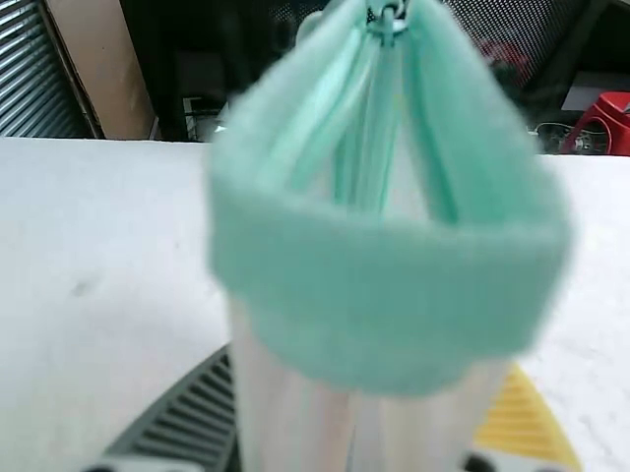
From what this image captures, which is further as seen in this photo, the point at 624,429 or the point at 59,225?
the point at 59,225

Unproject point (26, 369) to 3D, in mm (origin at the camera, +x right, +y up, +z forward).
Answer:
(-172, -77, 263)

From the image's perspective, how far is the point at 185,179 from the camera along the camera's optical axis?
417mm

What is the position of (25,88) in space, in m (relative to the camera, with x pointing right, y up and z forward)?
(-0.616, 0.319, 0.941)

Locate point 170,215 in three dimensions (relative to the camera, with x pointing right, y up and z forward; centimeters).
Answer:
(-12.3, 1.9, 37.6)

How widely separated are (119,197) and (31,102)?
75.7 cm

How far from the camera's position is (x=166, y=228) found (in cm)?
36.4

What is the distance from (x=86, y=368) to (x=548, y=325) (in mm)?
291

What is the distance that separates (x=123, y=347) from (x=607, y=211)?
0.405 m

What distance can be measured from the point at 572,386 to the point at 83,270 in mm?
334

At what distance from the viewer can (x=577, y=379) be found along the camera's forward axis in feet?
0.881

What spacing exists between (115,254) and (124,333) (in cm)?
8.0

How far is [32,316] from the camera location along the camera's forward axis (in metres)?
0.294

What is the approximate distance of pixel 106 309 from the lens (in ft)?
0.983

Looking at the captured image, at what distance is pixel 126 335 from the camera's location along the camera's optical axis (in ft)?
0.929

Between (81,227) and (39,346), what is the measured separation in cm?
11.7

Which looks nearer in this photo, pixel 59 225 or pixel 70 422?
pixel 70 422

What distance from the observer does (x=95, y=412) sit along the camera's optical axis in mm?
245

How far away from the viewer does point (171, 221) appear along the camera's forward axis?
0.371 metres

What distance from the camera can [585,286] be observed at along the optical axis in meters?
0.326
